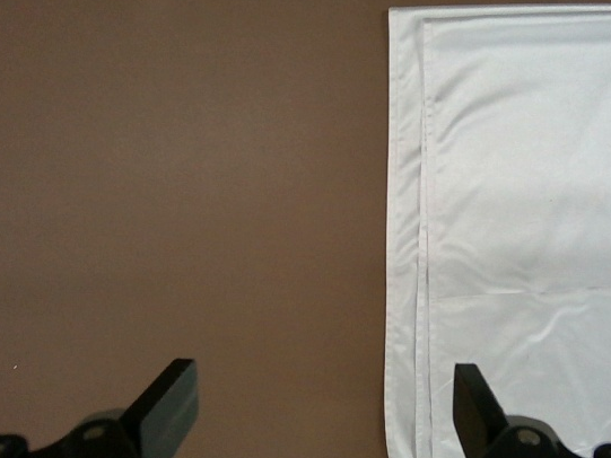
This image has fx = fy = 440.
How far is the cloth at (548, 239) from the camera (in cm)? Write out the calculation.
Actual span ≈ 55.0 cm
Edge pixels: (548, 6), (548, 422)
Span in pixels = 422 - 6 = 416 px
Depth = focal length · actual span / span in pixels = 440 · 55.0 / 416 = 58.2 cm
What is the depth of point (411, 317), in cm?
58.5
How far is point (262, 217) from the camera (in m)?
0.574
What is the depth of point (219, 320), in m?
0.590
